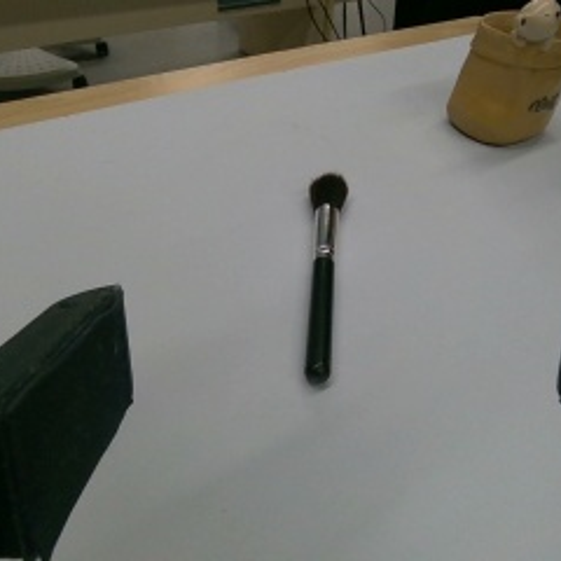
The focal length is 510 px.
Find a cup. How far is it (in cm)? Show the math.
Position in the image: (513, 73)
Edges: (467, 58), (559, 94)
Size in the image = √((559 - 467)² + (94 - 58)²) = 99 px
True size ≈ 7.2 cm
Depth = focal length × true size / size in the image = 510 × 7.2 / 99 = 37.1 cm
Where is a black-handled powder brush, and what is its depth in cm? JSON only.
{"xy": [328, 190], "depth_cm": 30.8}
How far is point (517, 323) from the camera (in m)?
0.254
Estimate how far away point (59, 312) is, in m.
0.085
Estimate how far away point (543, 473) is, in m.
0.197
